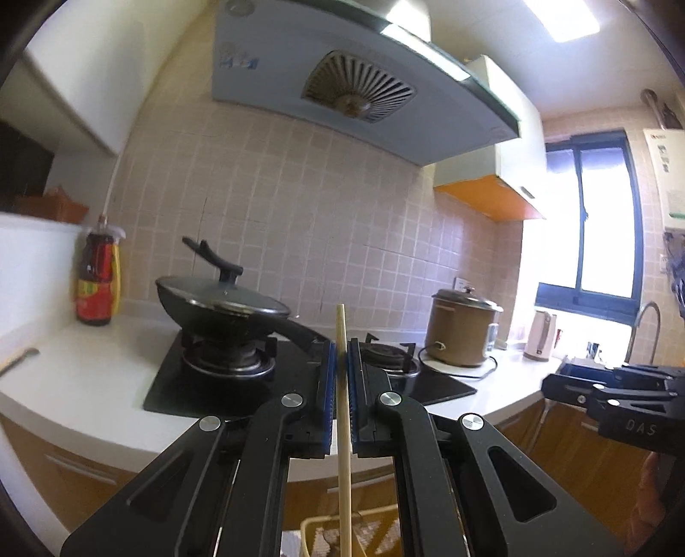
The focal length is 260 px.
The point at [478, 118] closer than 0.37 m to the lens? No.
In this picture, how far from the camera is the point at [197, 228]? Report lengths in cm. 72.0 cm.
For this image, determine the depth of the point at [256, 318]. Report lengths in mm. 395 mm.
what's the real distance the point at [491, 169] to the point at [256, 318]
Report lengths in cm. 92.0 cm.
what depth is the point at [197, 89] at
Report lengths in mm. 628 mm.
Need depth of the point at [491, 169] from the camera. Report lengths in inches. 31.2 in.
